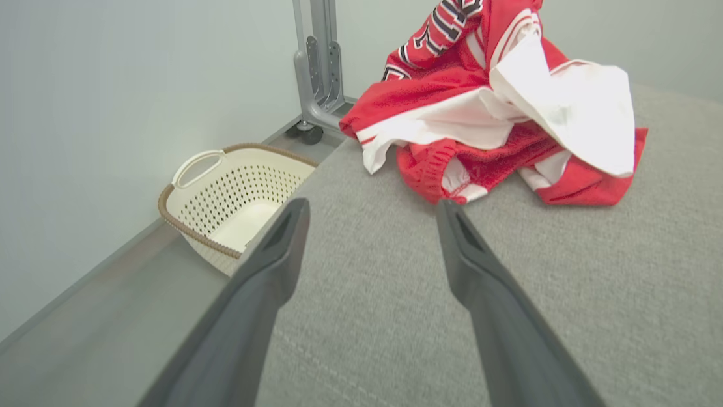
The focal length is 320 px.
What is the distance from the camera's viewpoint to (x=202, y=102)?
23.56 inches

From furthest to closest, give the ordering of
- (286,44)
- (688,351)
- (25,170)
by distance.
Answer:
1. (286,44)
2. (25,170)
3. (688,351)

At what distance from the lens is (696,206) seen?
21.4 cm

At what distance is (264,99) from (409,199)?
2.031 feet

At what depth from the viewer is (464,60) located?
0.907 ft

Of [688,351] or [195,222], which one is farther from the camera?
[195,222]

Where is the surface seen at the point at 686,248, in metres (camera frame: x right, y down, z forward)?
(0.208, 0.029, 0.192)

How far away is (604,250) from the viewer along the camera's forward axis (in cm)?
19.8

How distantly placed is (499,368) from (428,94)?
24.8cm

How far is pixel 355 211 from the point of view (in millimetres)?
244

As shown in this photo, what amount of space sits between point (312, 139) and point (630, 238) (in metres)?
0.822

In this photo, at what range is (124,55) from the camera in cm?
45.2

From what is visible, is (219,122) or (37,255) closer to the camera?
(37,255)

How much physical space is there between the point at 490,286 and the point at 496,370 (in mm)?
18

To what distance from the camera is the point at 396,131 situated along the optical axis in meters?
0.253

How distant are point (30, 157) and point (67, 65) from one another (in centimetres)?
13.0

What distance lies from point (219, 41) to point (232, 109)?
137 mm

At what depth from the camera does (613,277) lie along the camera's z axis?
7.33 inches

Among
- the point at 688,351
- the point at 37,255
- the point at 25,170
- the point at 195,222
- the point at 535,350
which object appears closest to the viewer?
the point at 535,350

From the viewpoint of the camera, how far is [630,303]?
6.91 inches

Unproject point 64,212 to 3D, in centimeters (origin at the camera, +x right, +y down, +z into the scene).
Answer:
(-43.4, 1.4, 45.0)

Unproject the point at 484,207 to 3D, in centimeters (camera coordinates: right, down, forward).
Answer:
(9.0, 0.3, 22.9)
